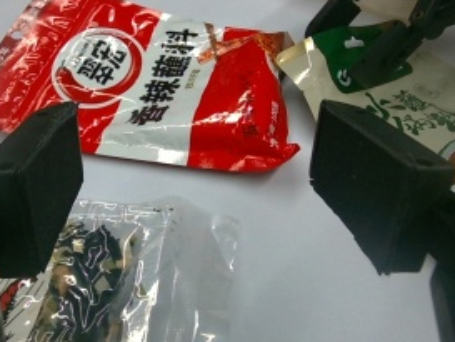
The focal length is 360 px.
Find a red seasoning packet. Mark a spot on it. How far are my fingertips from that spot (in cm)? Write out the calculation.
Where the fingertips would meet: pixel (190, 126), depth ≈ 10.8 cm
Red seasoning packet: pixel (169, 79), depth ≈ 26.7 cm
Ahead = object depth - fingertip depth = 26.7 - 10.8 = 15.9 cm
Right of the fingertips ≈ -0.9 cm
Down from the fingertips ≈ -4.2 cm
Straight-line distance = sqrt(ahead^2 + right^2 + down^2) = sqrt(15.9^2 + (-0.9)^2 + (-4.2)^2) = 16.5 cm
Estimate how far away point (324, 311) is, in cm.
16.4
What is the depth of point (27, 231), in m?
0.08
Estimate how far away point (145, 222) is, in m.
0.19
